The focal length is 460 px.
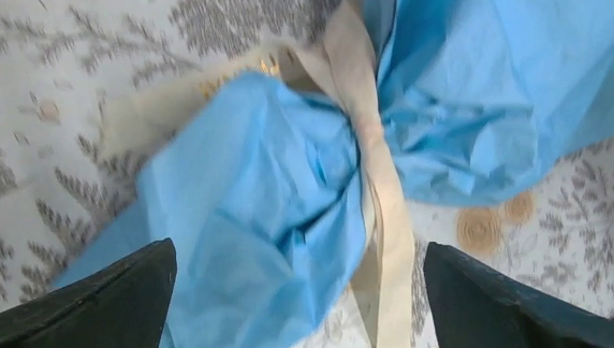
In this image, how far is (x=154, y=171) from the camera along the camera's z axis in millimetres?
177

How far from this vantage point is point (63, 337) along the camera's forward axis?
8.1 centimetres

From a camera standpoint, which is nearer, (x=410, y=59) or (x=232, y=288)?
(x=232, y=288)

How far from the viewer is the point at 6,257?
21.6 centimetres

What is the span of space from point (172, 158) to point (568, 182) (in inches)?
12.42

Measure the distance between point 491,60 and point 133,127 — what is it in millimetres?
184

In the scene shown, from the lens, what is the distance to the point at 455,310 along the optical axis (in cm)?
12.0

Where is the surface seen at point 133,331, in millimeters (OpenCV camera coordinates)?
(-43, 39, 112)

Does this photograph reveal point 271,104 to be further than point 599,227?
No

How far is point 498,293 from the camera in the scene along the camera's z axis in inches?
3.83

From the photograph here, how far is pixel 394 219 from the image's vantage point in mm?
237

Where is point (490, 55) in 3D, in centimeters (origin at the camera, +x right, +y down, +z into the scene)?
(8.9, -5.7, 22.6)

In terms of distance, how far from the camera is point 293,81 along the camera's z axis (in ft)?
0.91

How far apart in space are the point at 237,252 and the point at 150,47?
12.6 cm

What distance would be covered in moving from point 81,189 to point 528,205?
30.2 cm

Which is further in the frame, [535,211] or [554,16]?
[535,211]

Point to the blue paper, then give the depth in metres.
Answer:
(258, 204), 0.208 metres

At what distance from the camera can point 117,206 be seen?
0.24 meters
